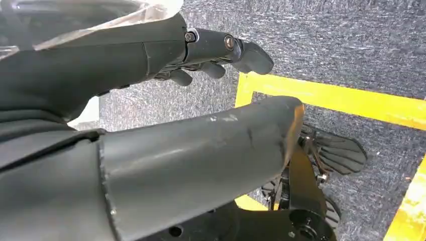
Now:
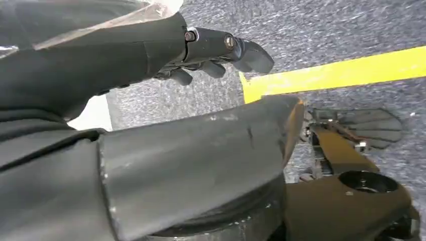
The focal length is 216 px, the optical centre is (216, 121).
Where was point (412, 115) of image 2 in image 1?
[378, 154]
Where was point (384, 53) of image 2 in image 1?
[375, 92]
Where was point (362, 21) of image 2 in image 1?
[368, 55]
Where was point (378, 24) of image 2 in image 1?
[381, 63]
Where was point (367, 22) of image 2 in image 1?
[372, 58]
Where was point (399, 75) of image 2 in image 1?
[381, 116]
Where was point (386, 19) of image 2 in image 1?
[389, 61]
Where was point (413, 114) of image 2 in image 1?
[378, 153]
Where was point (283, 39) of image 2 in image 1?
[291, 44]
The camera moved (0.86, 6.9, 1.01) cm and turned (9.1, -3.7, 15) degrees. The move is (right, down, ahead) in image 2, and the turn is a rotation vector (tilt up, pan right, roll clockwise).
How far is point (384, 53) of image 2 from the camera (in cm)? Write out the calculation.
Same point in image 1: (375, 92)
Lens distortion: small
Corrected for the turn = (375, 92) rotated by (-9.1, 3.7, -15) degrees = (384, 83)
Parallax in y = 83 - 53 = 30 px
Pixels from centre = 83 - 121 = -38 px
Depth = (focal length * move down - pixels from centre * move ahead) / parallax = (216 * 6.9 - (-38) * 1.01) / 30 = (1490.4 - (-38.38)) / 30 = 1528.78 / 30 = 51.0 cm
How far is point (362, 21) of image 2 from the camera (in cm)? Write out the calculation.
Same point in image 1: (368, 55)
Lens distortion: small
Corrected for the turn = (368, 55) rotated by (-9.1, 3.7, -15) degrees = (363, 50)
Parallax in y = 50 - 21 = 29 px
Pixels from centre = 50 - 121 = -71 px
Depth = (focal length * move down - pixels from centre * move ahead) / parallax = (216 * 6.9 - (-71) * 1.01) / 29 = (1490.4 - (-71.71)) / 29 = 1562.11 / 29 = 53.9 cm
